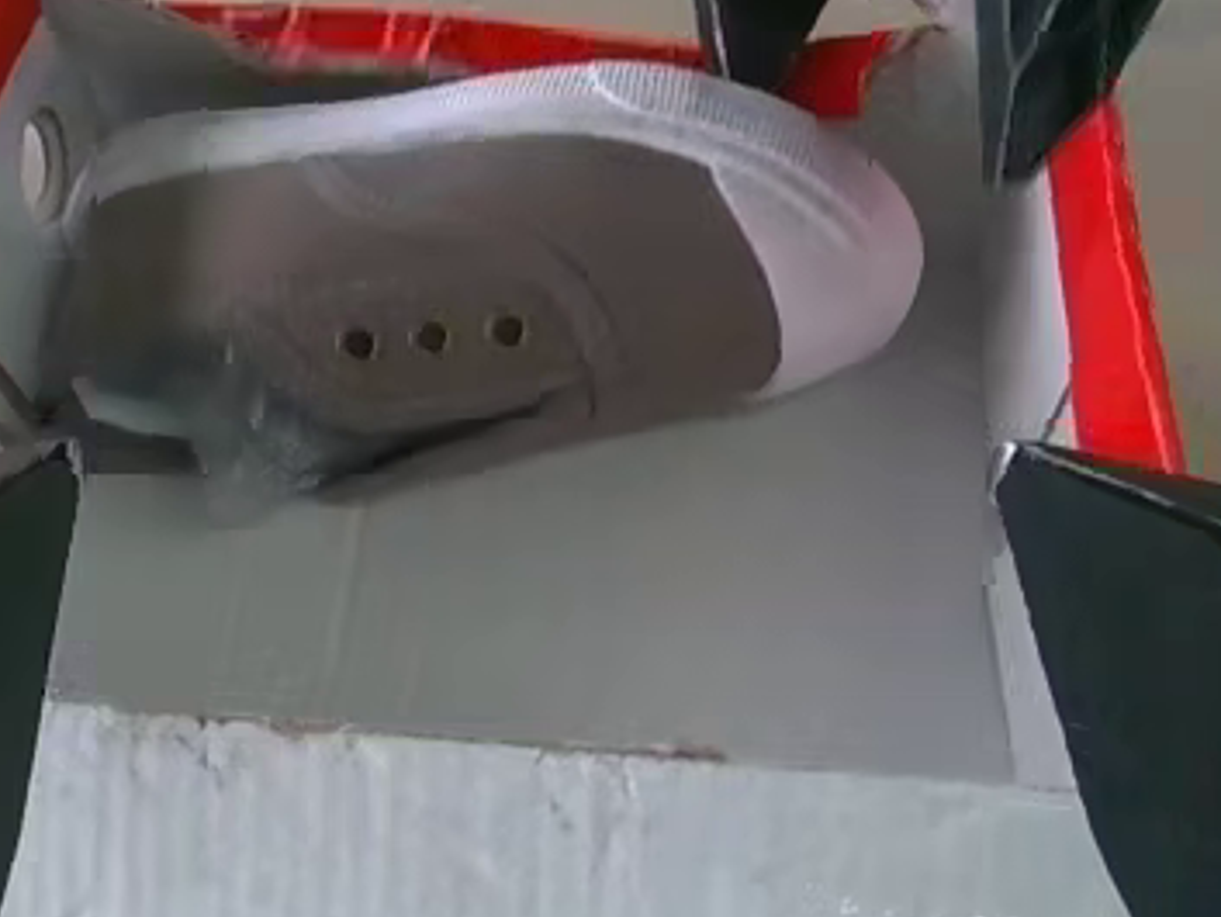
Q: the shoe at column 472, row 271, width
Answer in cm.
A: I'd put it at 7.4 cm.
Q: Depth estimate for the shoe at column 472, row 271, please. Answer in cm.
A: Roughly 24.3 cm from the viewpoint.
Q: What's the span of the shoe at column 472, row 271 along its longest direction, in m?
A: I make the shoe at column 472, row 271 about 0.161 m.
